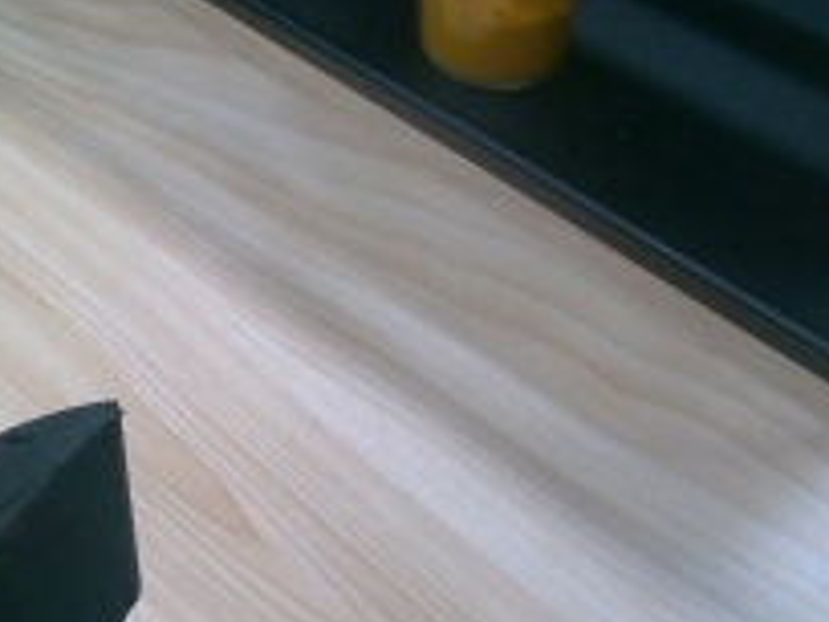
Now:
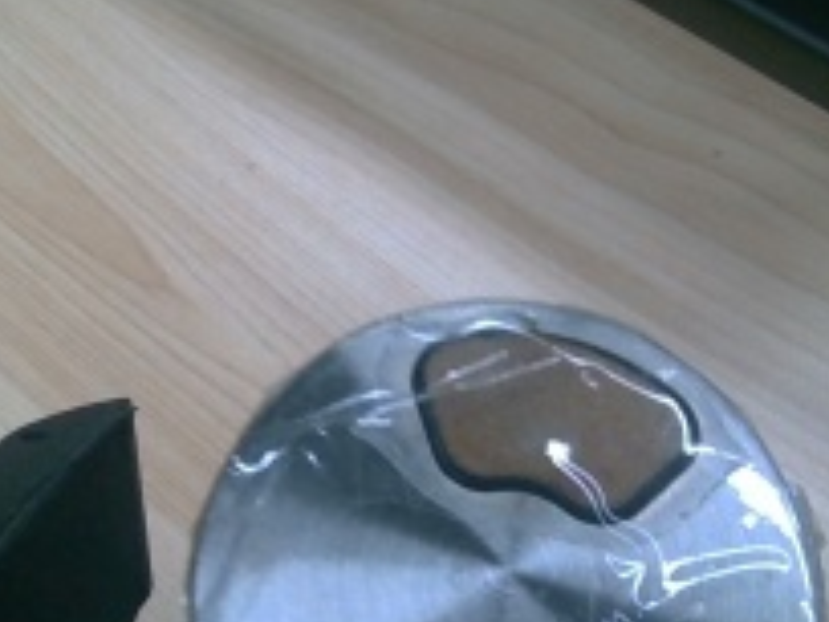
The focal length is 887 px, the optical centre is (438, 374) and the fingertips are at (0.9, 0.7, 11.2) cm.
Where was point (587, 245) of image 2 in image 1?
[589, 489]
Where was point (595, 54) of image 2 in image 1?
[594, 312]
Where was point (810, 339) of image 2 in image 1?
[772, 569]
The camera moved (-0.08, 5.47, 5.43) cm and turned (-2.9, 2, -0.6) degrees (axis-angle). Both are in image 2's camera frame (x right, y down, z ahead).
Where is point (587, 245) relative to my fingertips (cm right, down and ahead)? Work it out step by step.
Same point in image 1: (589, 489)
Lens distortion: small
With the camera's turn undone = (589, 489) rotated by (2.9, -2, 0.6) degrees = (556, 445)
Shift in y = 445 - 245 = 200 px
Pixels from centre = 445 - 374 = 71 px
Depth = (focal length * move down - pixels from centre * move ahead) / shift = (887 * 5.47 - 71 * 5.43) / 200 = (4851.89 - 385.53) / 200 = 4466.36 / 200 = 22.3 cm
Right of the camera = (x - centre x) * depth / focal length = (587 - 438) * 22.3 / 887 = 3.7 cm
Down from the camera = (y - centre y) * depth / focal length = (245 - 374) * 22.3 / 887 = -3.2 cm
From the fingertips = (right, down, depth) - fingertips = (3.7, -3.2, 22.3) - (0.9, 0.7, 11.2) = (2.8, -3.9, 11.1) cm
Is that point where the fingertips would close? no
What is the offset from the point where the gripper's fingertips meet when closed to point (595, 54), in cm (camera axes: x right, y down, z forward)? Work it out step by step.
Same point in image 1: (594, 312)
Lens distortion: small
With the camera's turn undone = (594, 312) rotated by (2.9, -2, 0.6) degrees = (564, 269)
Shift in y = 269 - 54 = 215 px
Pixels from centre = 269 - 374 = -105 px
Depth = (focal length * move down - pixels from centre * move ahead) / shift = (887 * 5.47 - (-105) * 5.43) / 215 = (4851.89 - (-570.15)) / 215 = 5422.04 / 215 = 25.2 cm
Right of the camera = (x - centre x) * depth / focal length = (595 - 438) * 25.2 / 887 = 4.5 cm
Down from the camera = (y - centre y) * depth / focal length = (54 - 374) * 25.2 / 887 = -9.1 cm
From the fingertips = (right, down, depth) - fingertips = (4.5, -9.1, 25.2) - (0.9, 0.7, 11.2) = (3.6, -9.8, 14.0) cm
Is that point where the fingertips would close? no
